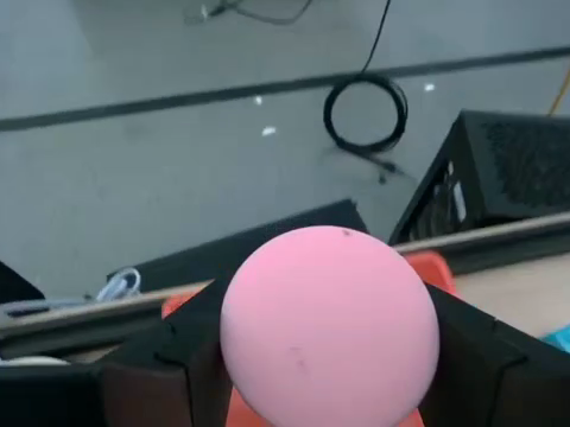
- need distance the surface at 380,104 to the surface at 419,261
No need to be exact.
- roughly 1.43 m
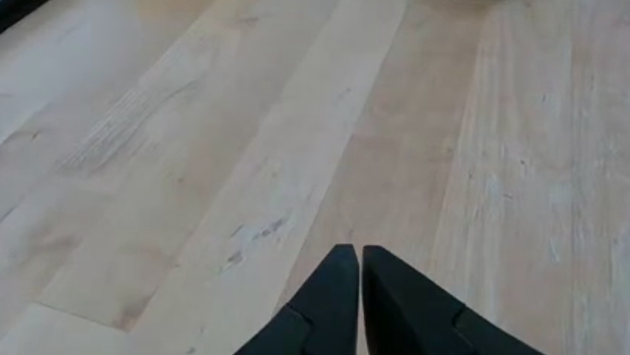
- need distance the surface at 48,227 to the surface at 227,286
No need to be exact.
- roughly 0.09 m
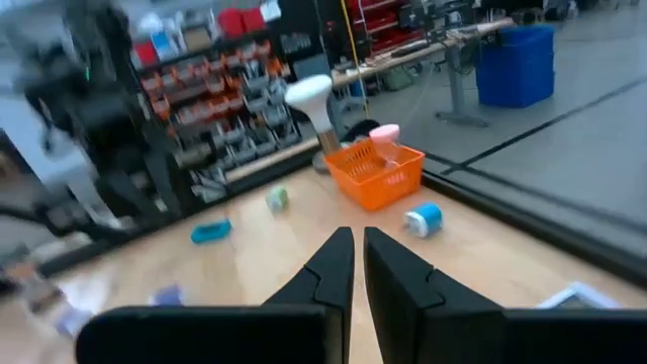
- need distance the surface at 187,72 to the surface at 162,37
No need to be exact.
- roughly 0.23 m
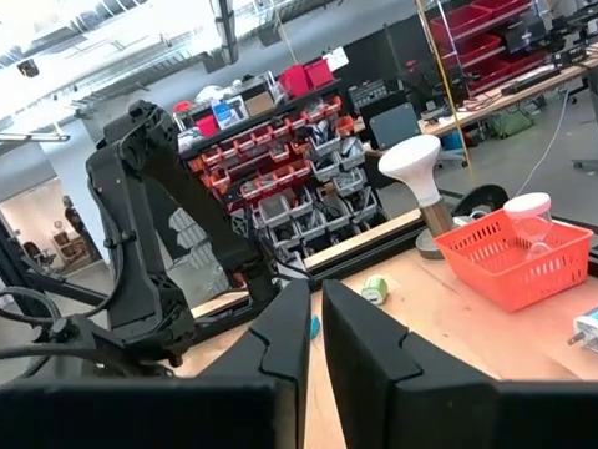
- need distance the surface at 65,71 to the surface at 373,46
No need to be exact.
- roughly 3.06 m
